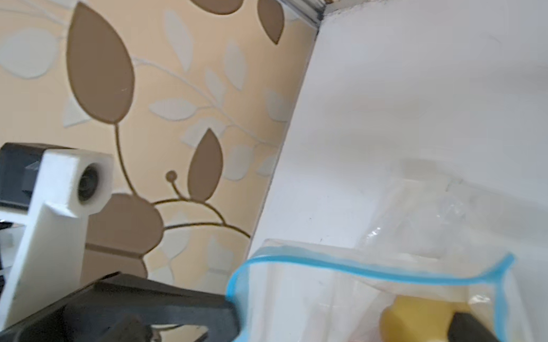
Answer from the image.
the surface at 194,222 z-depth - 59.8 centimeters
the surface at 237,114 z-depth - 61.6 centimeters
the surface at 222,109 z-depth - 60.0 centimeters
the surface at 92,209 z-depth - 20.8 centimeters
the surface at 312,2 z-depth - 63.6 centimeters
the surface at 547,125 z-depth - 28.0 centimeters
